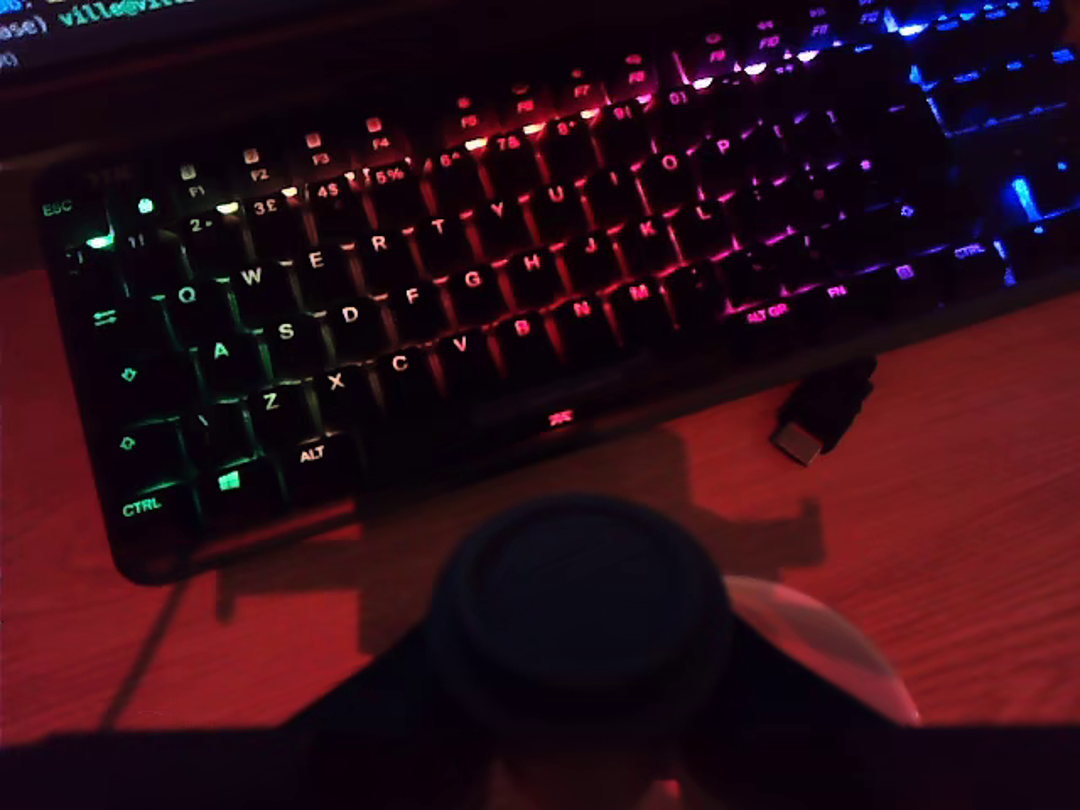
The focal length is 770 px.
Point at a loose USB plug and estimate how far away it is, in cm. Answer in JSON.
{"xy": [826, 414], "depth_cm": 25.2}
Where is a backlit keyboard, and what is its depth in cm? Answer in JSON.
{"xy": [508, 272], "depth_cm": 23.3}
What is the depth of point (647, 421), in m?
0.235
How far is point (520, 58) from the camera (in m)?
0.249
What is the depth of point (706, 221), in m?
0.241
